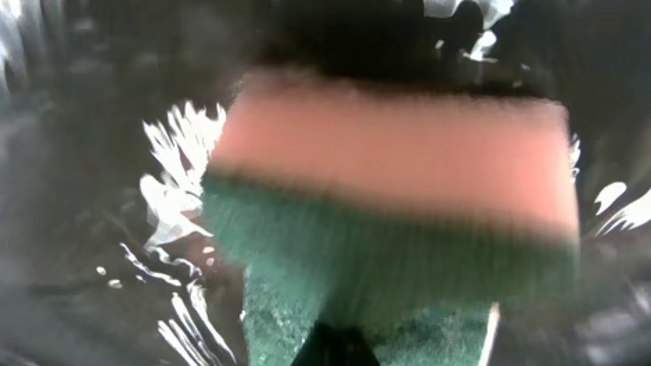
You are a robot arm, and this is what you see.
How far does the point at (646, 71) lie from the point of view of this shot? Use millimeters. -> 71 millimeters
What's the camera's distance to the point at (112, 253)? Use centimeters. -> 11.8 centimeters
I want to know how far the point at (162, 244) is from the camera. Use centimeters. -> 11.3 centimeters
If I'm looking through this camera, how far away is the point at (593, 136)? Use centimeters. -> 7.9 centimeters
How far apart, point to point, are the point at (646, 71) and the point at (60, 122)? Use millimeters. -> 109 millimeters
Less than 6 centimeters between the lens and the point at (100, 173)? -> Nope
